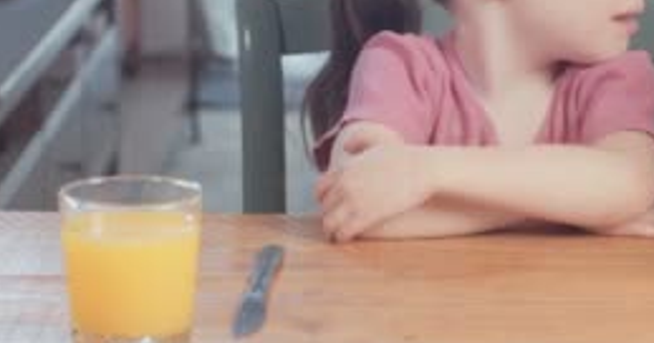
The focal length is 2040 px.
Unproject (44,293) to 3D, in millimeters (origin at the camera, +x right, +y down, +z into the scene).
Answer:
(-173, 75, 1256)

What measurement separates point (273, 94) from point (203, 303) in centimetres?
56

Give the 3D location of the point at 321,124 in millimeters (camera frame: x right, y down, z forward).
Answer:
(-4, -38, 1678)

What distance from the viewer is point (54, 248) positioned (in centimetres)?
136

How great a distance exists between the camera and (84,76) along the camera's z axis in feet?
12.3

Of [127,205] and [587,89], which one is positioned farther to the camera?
[587,89]

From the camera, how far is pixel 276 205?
177 cm

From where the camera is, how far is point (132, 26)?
226 inches

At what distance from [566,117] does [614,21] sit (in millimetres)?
103

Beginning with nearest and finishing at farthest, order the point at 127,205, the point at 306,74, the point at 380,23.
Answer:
the point at 127,205
the point at 380,23
the point at 306,74

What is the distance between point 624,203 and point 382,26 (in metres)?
0.34

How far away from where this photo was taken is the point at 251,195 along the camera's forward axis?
5.88 feet

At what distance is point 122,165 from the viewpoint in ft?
14.6

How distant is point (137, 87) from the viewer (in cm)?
542

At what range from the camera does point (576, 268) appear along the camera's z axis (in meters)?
1.30

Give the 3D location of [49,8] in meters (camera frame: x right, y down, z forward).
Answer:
(-0.47, -0.28, 3.47)

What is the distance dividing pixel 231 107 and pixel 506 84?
12.1ft

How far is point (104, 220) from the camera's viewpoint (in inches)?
45.4

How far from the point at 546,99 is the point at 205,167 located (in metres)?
2.97

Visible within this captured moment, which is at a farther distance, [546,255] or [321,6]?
[321,6]

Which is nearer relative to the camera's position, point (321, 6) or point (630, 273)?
point (630, 273)

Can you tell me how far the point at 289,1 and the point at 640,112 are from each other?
399mm

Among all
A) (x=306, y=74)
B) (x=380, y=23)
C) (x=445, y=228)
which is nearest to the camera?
(x=445, y=228)
